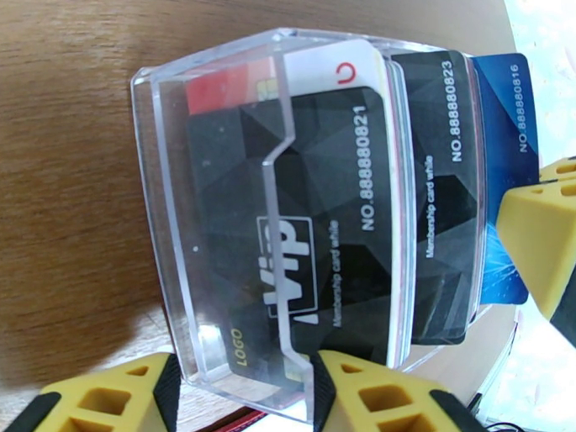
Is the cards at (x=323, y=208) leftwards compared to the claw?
No.
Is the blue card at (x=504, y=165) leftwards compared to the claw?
No.
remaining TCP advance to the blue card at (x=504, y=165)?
3 cm along the approach axis.
